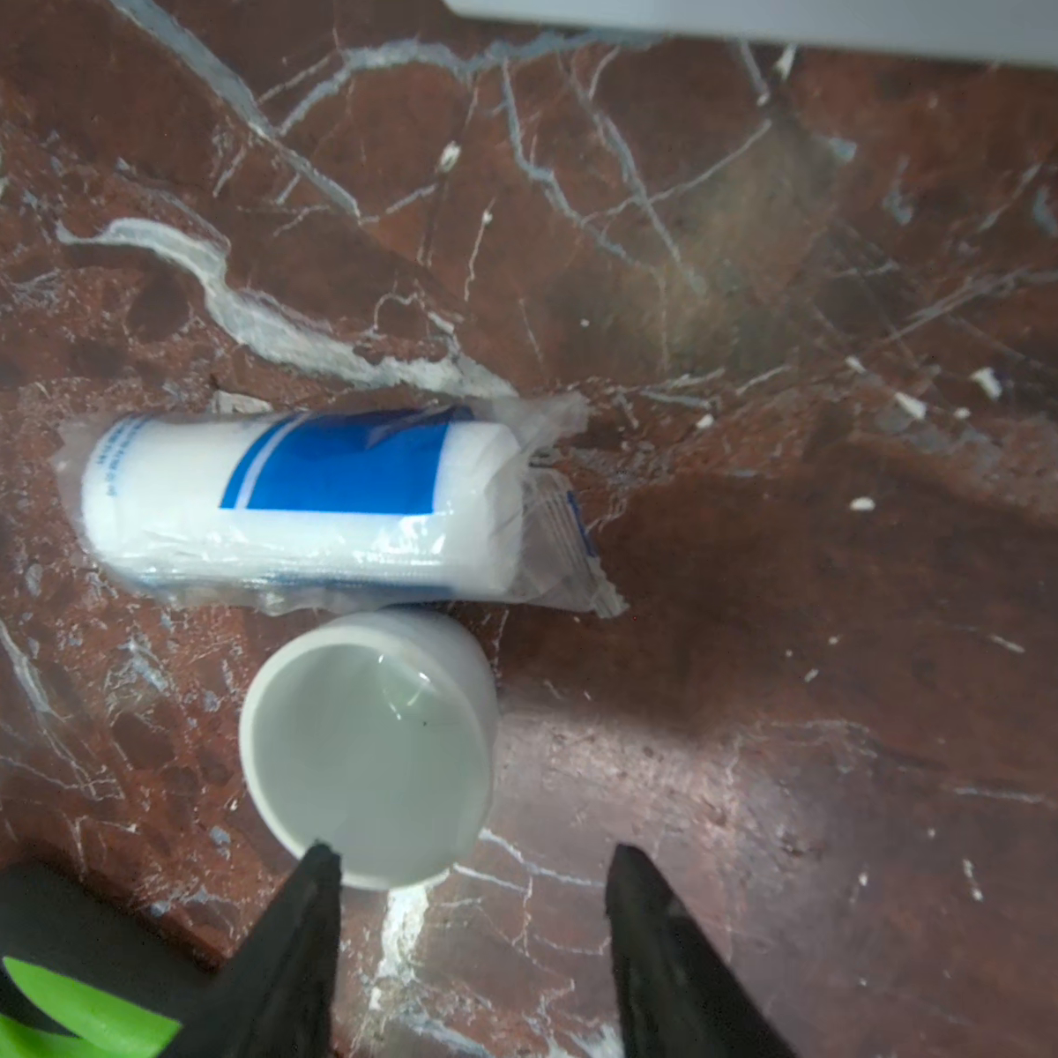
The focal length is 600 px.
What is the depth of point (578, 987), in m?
0.141
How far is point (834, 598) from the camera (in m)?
0.112
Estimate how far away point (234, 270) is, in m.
0.132
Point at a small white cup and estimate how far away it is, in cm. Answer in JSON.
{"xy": [397, 817], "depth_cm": 10.9}
